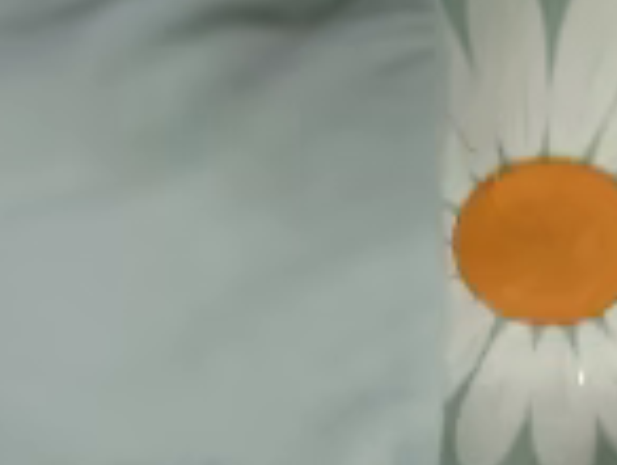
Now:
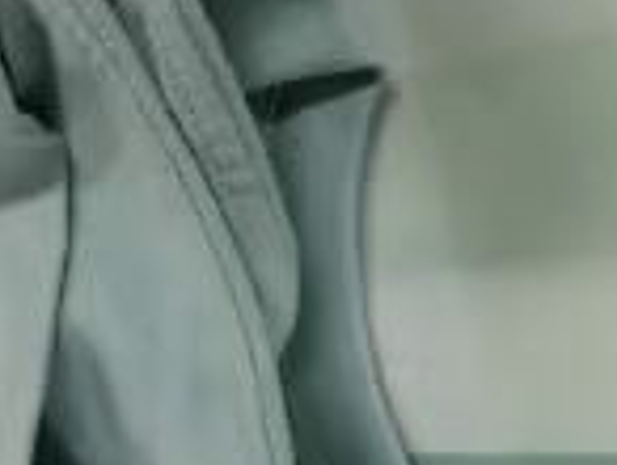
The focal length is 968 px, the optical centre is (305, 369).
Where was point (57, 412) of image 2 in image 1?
out of view
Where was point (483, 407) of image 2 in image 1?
out of view
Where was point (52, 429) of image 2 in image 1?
out of view
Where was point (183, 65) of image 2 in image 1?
out of view
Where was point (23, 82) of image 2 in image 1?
out of view
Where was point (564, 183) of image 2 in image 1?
out of view
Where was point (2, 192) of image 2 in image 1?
out of view
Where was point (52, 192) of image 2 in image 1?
out of view
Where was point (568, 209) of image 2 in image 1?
out of view
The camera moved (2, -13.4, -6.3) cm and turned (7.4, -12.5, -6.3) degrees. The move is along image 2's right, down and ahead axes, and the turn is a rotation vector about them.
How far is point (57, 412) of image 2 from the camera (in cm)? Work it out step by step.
Same point in image 1: out of view, so can't triangulate
Depth by eye ≈ 29.0 cm
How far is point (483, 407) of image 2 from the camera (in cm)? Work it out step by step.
Same point in image 1: out of view, so can't triangulate
Depth by eye ≈ 22.3 cm
